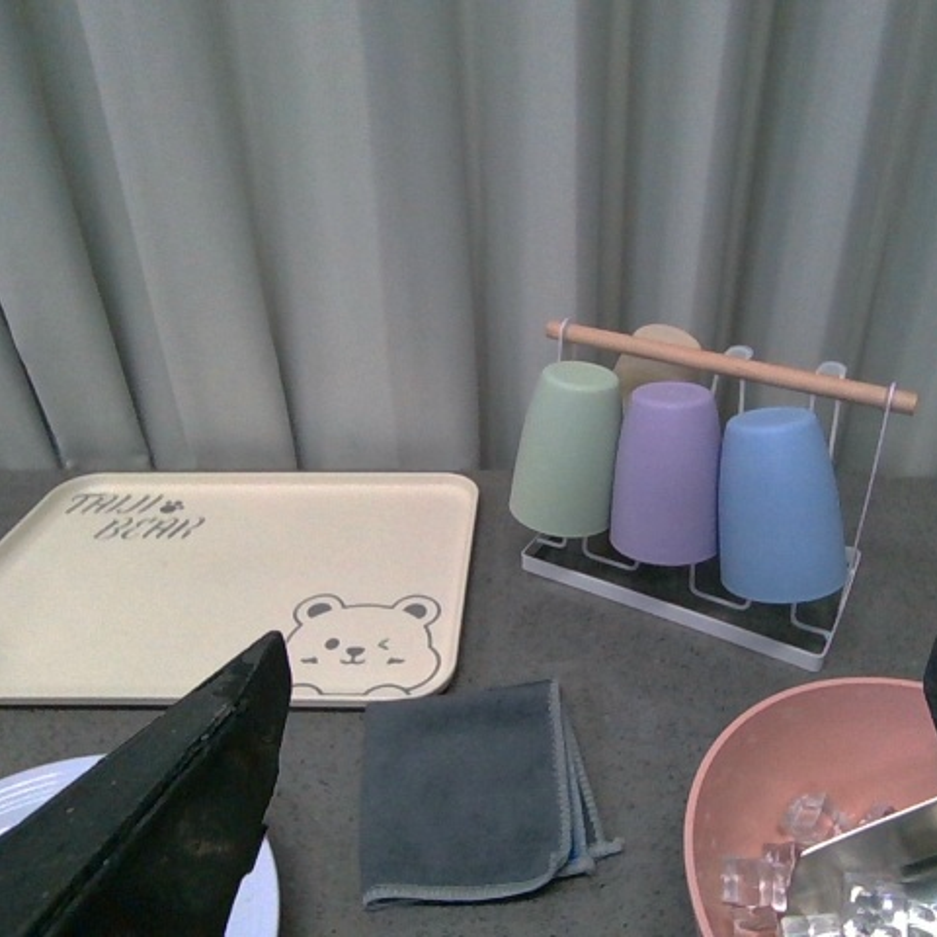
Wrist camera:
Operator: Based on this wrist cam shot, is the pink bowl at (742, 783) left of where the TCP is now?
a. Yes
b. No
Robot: b
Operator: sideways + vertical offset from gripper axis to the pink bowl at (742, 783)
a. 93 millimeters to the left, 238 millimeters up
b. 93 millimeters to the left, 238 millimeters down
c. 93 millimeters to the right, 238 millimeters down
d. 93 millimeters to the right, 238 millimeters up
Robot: c
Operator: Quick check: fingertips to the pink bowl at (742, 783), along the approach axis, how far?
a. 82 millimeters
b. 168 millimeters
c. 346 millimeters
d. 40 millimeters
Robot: b
